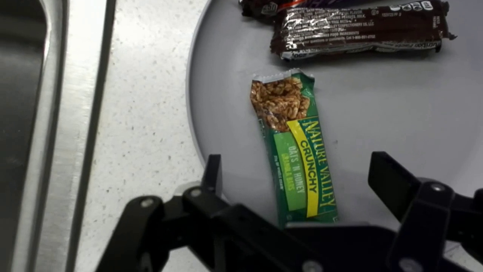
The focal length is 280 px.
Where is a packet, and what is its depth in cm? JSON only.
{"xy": [282, 99], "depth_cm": 19.2}
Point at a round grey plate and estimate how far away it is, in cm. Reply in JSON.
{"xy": [400, 101], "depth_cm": 21.5}
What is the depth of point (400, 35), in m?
0.187
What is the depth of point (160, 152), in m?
0.215
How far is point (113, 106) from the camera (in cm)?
21.4
